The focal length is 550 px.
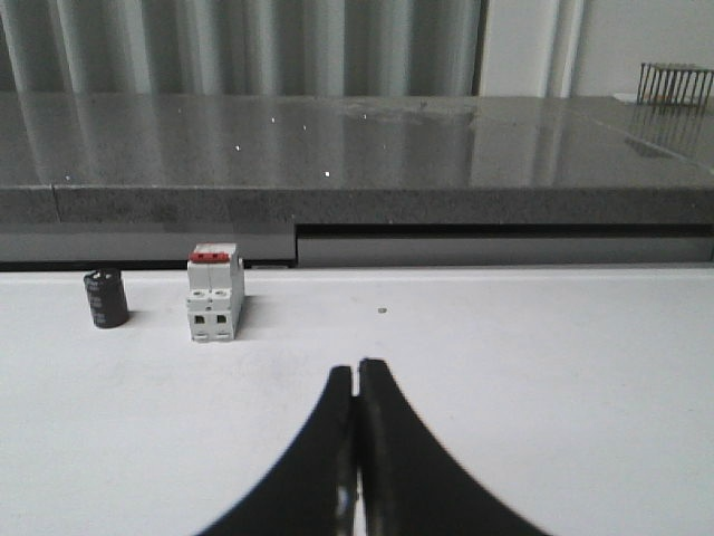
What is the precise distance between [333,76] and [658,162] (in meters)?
0.611

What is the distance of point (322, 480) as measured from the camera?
7.2cm

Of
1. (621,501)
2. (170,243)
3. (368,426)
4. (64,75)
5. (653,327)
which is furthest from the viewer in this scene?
(64,75)

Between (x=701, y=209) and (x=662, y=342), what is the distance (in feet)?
0.575

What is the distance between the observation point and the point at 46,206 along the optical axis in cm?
53.5

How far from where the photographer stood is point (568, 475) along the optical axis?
34.1 cm

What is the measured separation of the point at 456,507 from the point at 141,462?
1.087 ft

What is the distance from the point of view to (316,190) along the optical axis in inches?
21.27

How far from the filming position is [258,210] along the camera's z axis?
0.547 m

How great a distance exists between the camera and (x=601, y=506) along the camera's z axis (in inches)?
12.57

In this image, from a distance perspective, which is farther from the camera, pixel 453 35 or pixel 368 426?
pixel 453 35

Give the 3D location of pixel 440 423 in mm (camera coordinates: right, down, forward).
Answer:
(60, 116, 381)

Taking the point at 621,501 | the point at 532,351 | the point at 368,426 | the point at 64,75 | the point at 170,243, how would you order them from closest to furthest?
the point at 368,426 < the point at 621,501 < the point at 532,351 < the point at 170,243 < the point at 64,75

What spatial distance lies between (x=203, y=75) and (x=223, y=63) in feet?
0.147

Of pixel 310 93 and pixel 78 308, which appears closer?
pixel 78 308

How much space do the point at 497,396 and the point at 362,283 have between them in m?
0.204

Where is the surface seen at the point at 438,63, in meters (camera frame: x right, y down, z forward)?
(0.169, -0.378, 1.088)

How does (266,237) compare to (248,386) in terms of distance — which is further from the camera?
(266,237)

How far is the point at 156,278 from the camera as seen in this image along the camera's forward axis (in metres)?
0.572

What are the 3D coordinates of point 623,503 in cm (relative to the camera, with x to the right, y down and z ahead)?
(15.7, 14.4, 32.2)

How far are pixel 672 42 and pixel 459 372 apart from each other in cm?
101.0

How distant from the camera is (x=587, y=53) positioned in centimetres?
110.2

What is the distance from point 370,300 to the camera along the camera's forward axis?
21.04 inches
